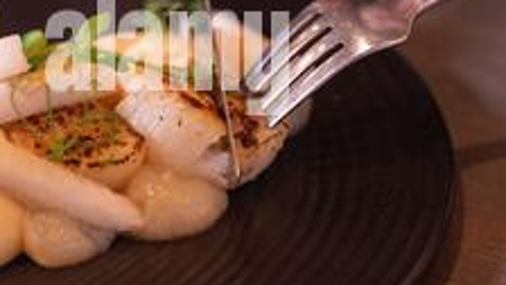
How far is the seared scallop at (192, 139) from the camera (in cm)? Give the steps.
Edge pixels: (117, 107), (276, 158)
Actual span ≈ 5.7 cm
Span in the image = √((276 - 117)² + (158 - 107)²) = 167 px
Focal length ≈ 2630 px
Depth = focal length × actual span / span in the image = 2630 × 5.7 / 167 = 89.8 cm
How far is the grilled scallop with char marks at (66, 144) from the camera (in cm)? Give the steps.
Edge pixels: (8, 124), (131, 178)
Actual span ≈ 4.5 cm
Span in the image = √((131 - 8)² + (178 - 124)²) = 134 px
Depth = focal length × actual span / span in the image = 2630 × 4.5 / 134 = 88.3 cm
